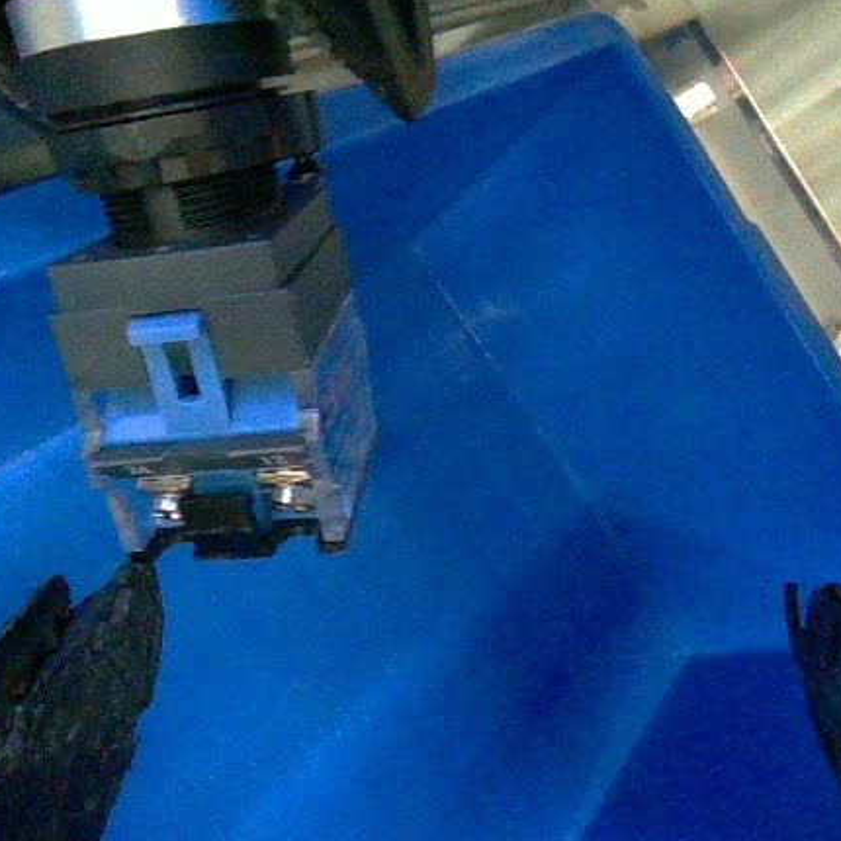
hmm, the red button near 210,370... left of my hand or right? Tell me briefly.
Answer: Compared with the jaws, the red button near 210,370 is off to the left.
